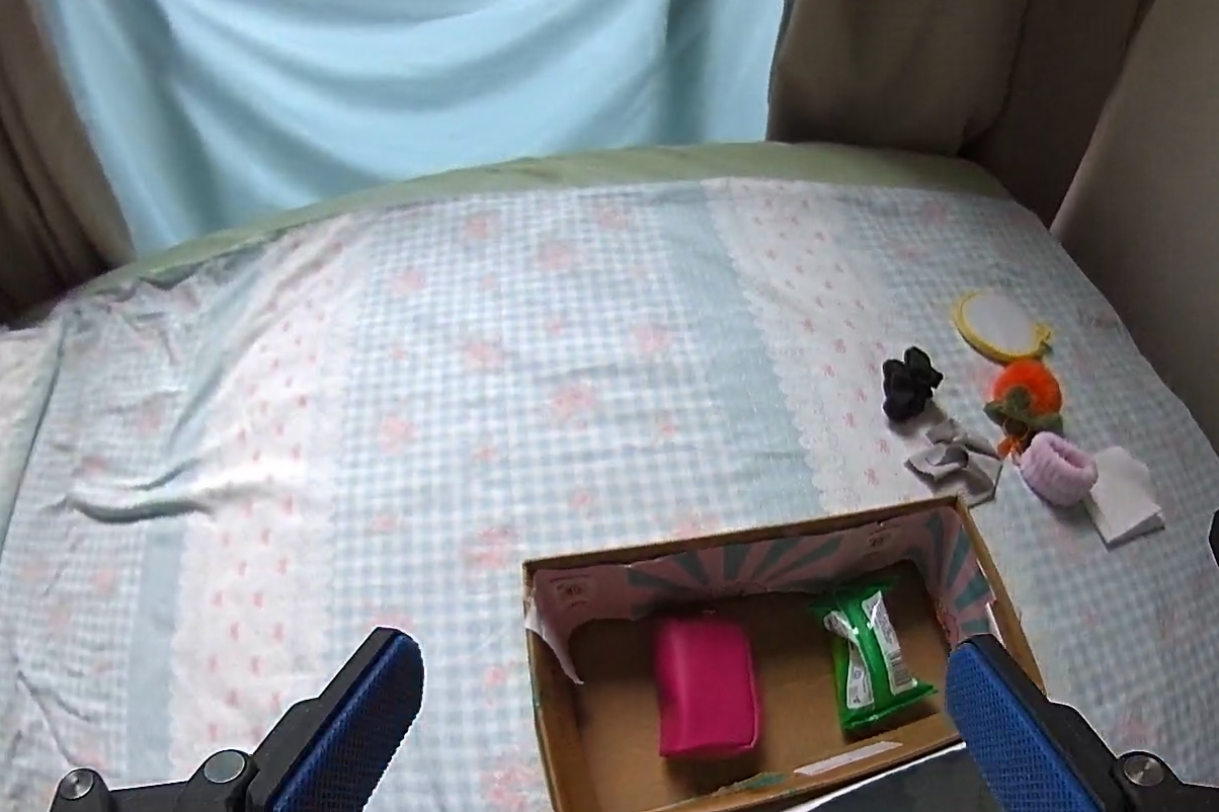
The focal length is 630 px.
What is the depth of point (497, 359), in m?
0.589
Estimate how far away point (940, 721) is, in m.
0.383
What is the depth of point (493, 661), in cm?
43.6
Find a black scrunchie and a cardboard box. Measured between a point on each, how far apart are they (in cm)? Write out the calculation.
Black scrunchie: pixel (908, 380), depth ≈ 56.6 cm
Cardboard box: pixel (593, 604), depth ≈ 43.2 cm
Gap in the image plane ≈ 33.0 cm
Depth gap = 56.6 − 43.2 = 13.4 cm
Total distance = √(gap in the image plane² + depth gap²) = √(33.0² + 13.4²) = 35.6 cm
